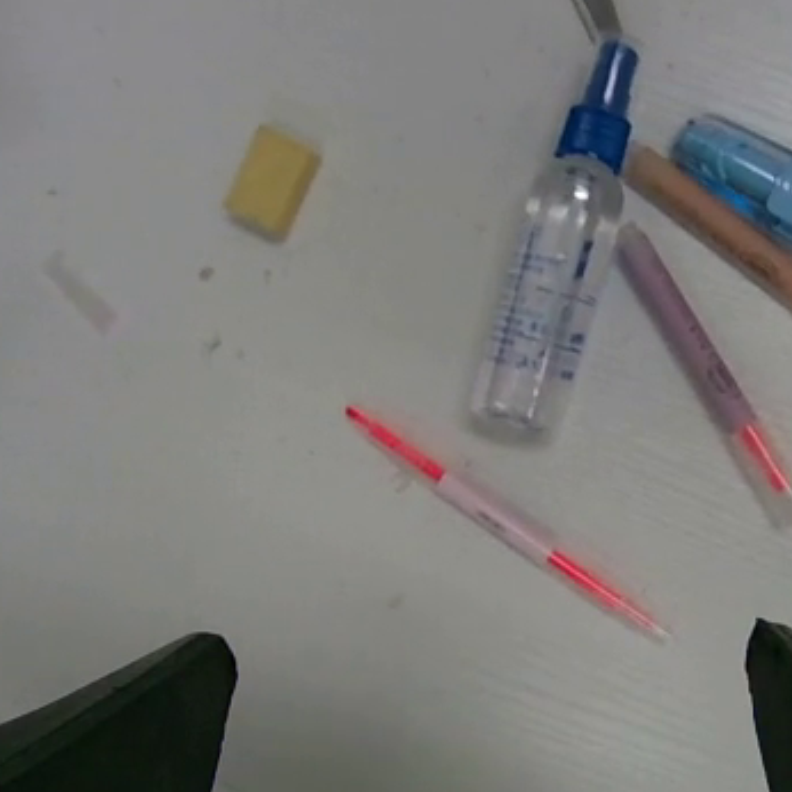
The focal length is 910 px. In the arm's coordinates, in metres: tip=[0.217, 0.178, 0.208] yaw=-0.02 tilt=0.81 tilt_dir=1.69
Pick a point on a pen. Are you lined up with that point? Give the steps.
Pen: at (527, 536)
Where the gripper would land if it went straight down: (581, 547)
Offset right in the picture ≈ -0.019 m
Offset up in the picture ≈ 0.004 m
Picture right, in the arm's axes = (cos(yaw), sin(yaw)) = (cos(-0.02), sin(-0.02)) = (1.000, -0.020)
Picture up, in the arm's axes = (-sin(yaw), cos(yaw)) = (0.020, 1.000)
Move = offset right · picture right + offset up · picture up = -0.019 · (1.000, -0.020) + 0.004 · (0.020, 1.000) = (-0.019, 0.004) m
Target = tip + move = (0.217, 0.178) + (-0.019, 0.004) = (0.198, 0.182) m
Distance to move = √((-0.019)² + 0.004²) = 0.019 m
Lined up (within 0.02 m)? 0.019 < 0.02, so yes
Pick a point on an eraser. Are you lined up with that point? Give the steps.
Eraser: at (278, 168)
Where the gripper would land if it went straight down: (581, 547)
Offset right in the picture ≈ -0.105 m
Offset up in the picture ≈ 0.136 m
Picture right, in the arm's axes = (cos(yaw), sin(yaw)) = (cos(-0.02), sin(-0.02)) = (1.000, -0.020)
Picture up, in the arm's axes = (-sin(yaw), cos(yaw)) = (0.020, 1.000)
Move = offset right · picture right + offset up · picture up = -0.105 · (1.000, -0.020) + 0.136 · (0.020, 1.000) = (-0.102, 0.138) m
Target = tip + move = (0.217, 0.178) + (-0.102, 0.138) = (0.115, 0.316) m
Distance to move = √((-0.102)² + 0.138²) = 0.172 m
Lined up (within 0.02 m)? 0.172 ≥ 0.02, so no
